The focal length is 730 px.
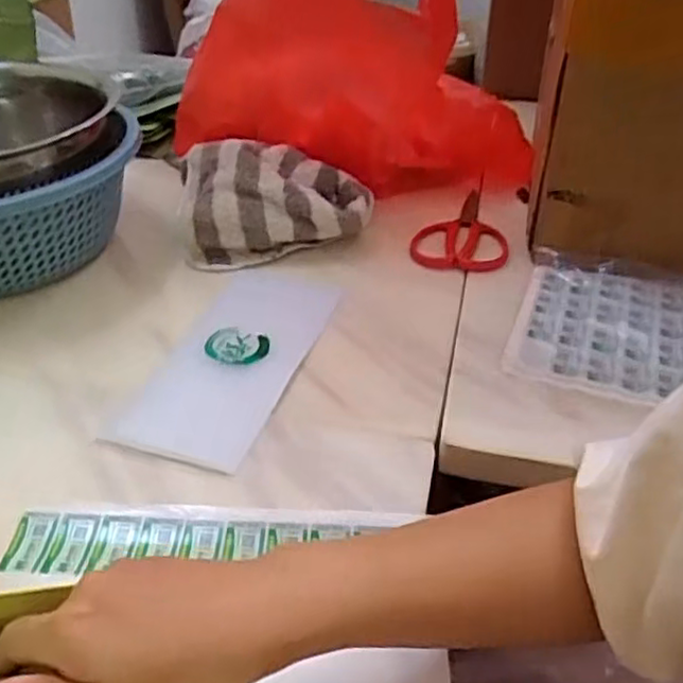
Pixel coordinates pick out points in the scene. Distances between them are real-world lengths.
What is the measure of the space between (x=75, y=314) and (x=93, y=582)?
0.379 meters

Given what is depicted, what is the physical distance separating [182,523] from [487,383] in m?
0.256

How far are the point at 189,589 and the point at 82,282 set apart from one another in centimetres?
46.2

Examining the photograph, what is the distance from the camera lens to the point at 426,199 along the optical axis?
88.1 centimetres

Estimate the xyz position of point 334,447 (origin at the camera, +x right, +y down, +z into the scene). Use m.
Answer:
(-0.005, 0.076, 0.531)

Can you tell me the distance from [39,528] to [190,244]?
13.33 inches

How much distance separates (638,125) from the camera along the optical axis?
629mm

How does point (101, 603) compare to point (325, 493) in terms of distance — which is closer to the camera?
point (101, 603)

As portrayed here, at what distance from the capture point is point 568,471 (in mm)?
516

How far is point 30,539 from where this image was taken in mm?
460

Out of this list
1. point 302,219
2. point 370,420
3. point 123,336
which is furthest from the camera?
point 302,219

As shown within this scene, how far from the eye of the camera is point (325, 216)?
725mm

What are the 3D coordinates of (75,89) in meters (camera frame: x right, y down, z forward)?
(-0.278, -0.264, 0.738)

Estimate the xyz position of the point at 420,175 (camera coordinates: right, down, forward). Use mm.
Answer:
(94, -198, 859)

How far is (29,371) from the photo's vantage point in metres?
0.592

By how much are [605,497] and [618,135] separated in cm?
39.9

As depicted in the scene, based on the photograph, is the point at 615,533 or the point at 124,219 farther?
the point at 124,219

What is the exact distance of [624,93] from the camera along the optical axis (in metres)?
0.620

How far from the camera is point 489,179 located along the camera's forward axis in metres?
0.897

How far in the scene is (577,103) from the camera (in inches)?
24.96

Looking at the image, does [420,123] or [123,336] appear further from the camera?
[420,123]

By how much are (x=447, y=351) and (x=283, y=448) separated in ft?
0.547

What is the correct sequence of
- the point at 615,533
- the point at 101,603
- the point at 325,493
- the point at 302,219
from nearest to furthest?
the point at 101,603, the point at 615,533, the point at 325,493, the point at 302,219
